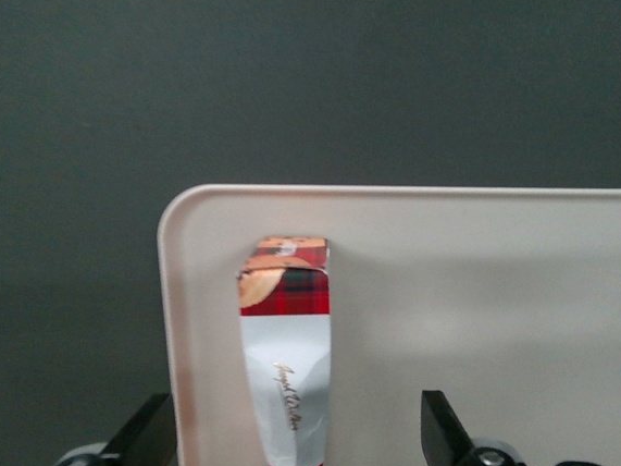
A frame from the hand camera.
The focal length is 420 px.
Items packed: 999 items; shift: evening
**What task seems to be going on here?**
Picking up or placing a package

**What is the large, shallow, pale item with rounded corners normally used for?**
Holding or carrying things

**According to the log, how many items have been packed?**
999 items

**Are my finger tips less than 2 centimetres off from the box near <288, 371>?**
yes

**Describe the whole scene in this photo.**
A pale, round-cornered tray sits on a dark grey-green surface. Inside it, near the left side, is a slim white package with a red plaid top and pictures of cookies. Two black gripper fingers show at the bottom edge of the photo.

